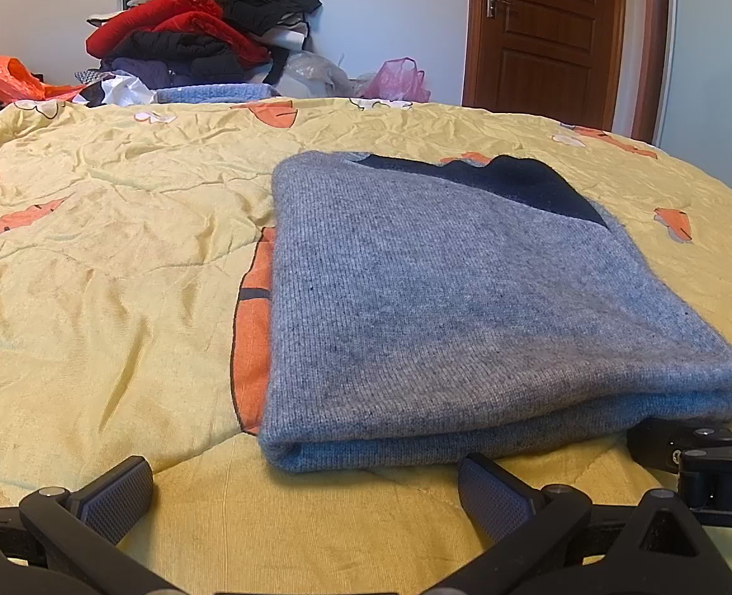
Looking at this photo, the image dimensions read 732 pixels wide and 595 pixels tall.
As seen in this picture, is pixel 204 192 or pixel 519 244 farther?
pixel 204 192

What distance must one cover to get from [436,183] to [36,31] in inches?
112.92

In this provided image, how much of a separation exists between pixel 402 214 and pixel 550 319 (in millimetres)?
84

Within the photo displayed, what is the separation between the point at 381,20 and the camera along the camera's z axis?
210.8 centimetres

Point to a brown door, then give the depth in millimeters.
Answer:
(555, 20), 2071 millimeters

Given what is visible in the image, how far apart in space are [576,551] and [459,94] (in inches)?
100.50

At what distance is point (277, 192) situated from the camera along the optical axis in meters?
0.253

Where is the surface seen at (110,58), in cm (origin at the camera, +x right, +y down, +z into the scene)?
(-94.6, -96.5, 148.6)

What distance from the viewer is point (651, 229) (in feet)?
1.184

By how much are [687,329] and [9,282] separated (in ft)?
1.177

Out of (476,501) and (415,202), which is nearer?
(476,501)

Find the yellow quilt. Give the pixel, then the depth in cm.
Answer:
[59, 306], 20.5 cm

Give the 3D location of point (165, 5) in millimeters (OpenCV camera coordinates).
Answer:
(-675, -1087, 1373)

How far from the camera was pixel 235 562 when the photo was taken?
113mm

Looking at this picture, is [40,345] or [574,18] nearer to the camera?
[40,345]

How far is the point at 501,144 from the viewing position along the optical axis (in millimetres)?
567

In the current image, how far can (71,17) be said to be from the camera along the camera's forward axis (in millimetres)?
1896

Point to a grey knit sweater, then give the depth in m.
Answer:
(459,306), 0.185 m

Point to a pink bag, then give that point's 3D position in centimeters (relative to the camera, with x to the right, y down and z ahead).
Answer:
[396, 77], at (15.9, -98.8, 197.7)

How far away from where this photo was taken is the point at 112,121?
1.797ft

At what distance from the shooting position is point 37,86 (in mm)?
768
